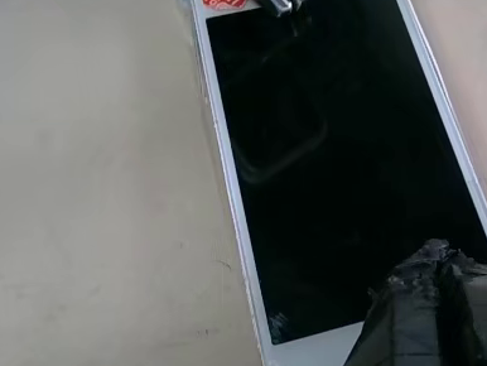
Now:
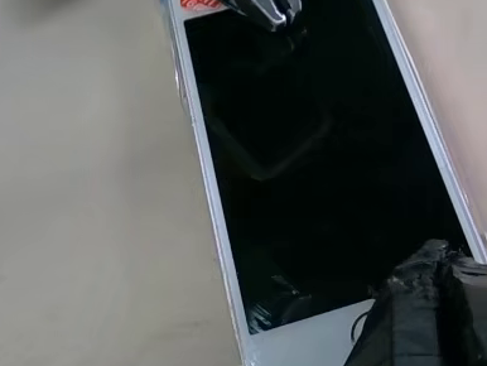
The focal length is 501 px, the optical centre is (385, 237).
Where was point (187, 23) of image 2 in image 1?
[209, 21]
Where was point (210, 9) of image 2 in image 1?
[233, 8]
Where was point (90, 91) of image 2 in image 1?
[102, 84]
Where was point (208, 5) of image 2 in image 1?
[232, 4]
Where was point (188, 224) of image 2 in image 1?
[203, 226]
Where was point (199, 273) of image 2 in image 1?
[213, 277]
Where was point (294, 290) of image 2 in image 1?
[317, 299]
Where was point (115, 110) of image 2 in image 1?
[128, 105]
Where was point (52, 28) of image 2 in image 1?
[63, 16]
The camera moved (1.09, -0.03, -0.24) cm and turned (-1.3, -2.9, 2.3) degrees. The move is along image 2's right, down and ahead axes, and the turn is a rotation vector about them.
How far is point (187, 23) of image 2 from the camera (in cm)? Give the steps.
Same point in image 1: (209, 21)
Lens distortion: small
Corrected for the turn = (209, 21) rotated by (1.3, 2.9, -2.3) degrees = (227, 18)
Parallax in x = 227 - 187 = 40 px
Pixels from centre = 227 - 385 = -158 px
Depth = (focal length × move right - pixels from centre × move ahead) / parallax = (501 × 1.09 - (-158) × (-0.24)) / 40 = (546.09 - 37.92) / 40 = 508.17 / 40 = 12.7 cm
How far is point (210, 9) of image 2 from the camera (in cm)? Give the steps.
Same point in image 1: (233, 8)
Lens distortion: small
Corrected for the turn = (233, 8) rotated by (1.3, 2.9, -2.3) degrees = (250, 3)
Parallax in x = 250 - 210 = 40 px
Pixels from centre = 250 - 385 = -135 px
Depth = (focal length × move right - pixels from centre × move ahead) / parallax = (501 × 1.09 - (-135) × (-0.24)) / 40 = (546.09 - 32.4) / 40 = 513.69 / 40 = 12.8 cm
